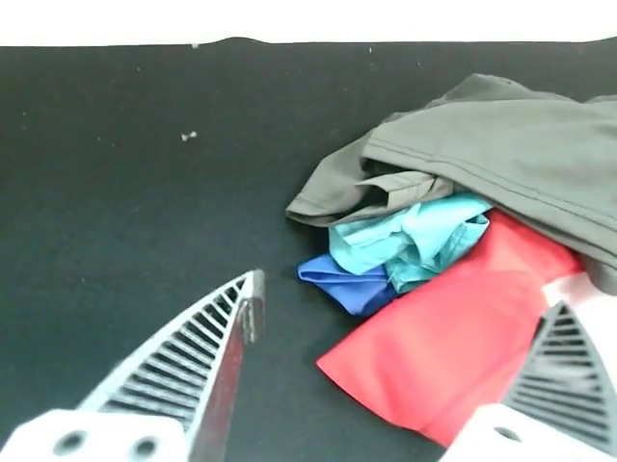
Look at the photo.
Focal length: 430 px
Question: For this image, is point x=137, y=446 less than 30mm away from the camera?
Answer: no

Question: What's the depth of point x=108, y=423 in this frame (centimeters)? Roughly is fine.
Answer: 7cm

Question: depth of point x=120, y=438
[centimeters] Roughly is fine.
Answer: 7cm

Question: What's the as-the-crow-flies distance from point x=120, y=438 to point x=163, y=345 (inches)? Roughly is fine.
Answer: 1in

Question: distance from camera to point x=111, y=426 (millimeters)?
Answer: 74mm

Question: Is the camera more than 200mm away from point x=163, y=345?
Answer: no

